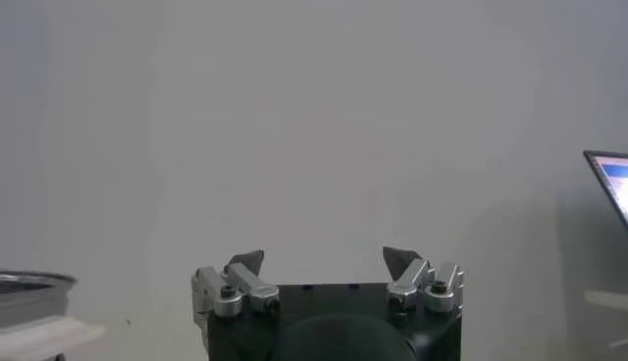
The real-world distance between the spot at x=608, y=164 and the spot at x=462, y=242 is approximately 11.8 inches.
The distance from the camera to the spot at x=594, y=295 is 20.2 inches.
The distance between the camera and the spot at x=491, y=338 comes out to 22.7 inches.
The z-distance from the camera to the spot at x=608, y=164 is 22.9 inches.
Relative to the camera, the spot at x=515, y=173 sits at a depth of 24.7 inches.
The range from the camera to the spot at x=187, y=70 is 23.0 inches.
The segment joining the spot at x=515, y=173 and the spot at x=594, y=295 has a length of 9.4 inches.
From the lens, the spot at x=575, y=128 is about 26.1 inches away.
